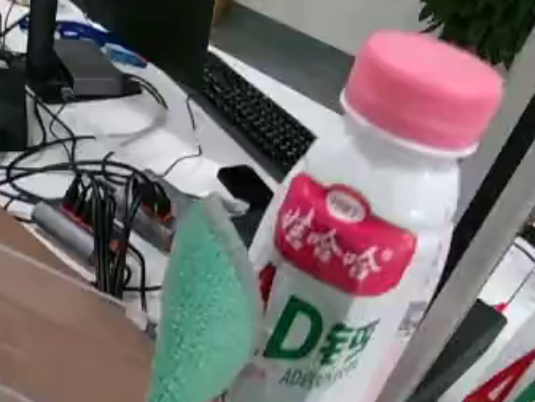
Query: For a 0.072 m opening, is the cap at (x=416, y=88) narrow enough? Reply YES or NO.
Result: YES
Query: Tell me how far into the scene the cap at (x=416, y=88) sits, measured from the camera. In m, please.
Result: 0.154 m from the camera.
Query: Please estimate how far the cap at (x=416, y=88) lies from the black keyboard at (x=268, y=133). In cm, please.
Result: About 82.1 cm, straight-line.
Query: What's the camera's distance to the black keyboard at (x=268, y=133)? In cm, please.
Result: Estimated at 96.3 cm.
